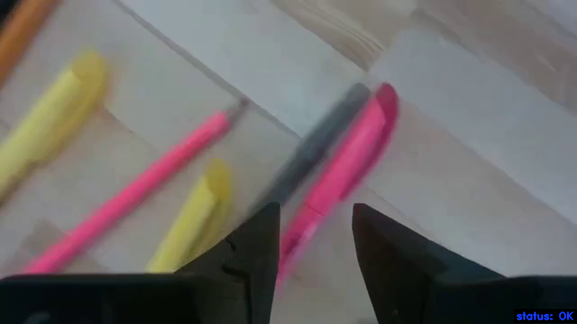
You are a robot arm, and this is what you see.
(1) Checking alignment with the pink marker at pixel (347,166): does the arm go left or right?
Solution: Right
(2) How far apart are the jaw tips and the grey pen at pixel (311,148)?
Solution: Around 1.3 in
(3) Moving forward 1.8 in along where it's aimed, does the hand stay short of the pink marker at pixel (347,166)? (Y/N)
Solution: N
